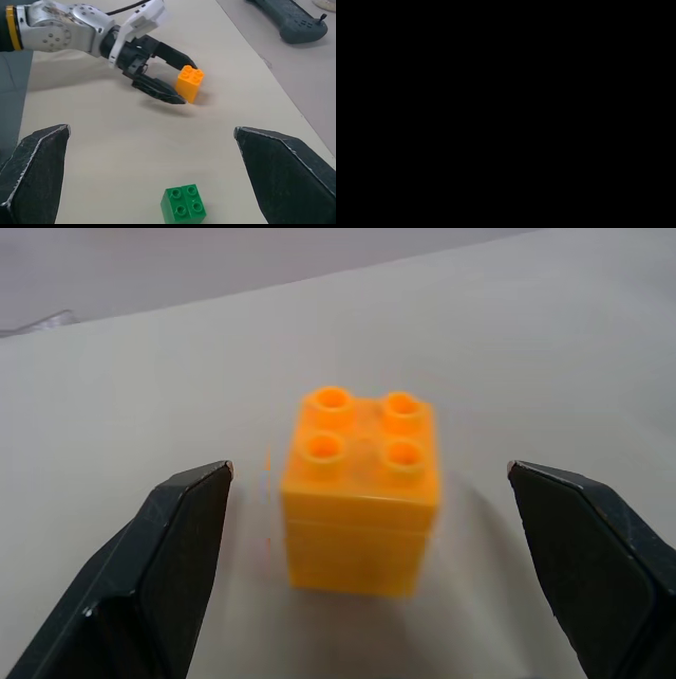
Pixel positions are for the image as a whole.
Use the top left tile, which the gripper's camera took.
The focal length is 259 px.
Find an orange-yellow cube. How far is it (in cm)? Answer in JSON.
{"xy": [189, 82], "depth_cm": 34.7}
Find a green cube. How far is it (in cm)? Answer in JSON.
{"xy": [185, 208], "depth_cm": 22.9}
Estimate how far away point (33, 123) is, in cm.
32.4
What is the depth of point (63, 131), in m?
0.10
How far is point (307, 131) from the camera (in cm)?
34.2
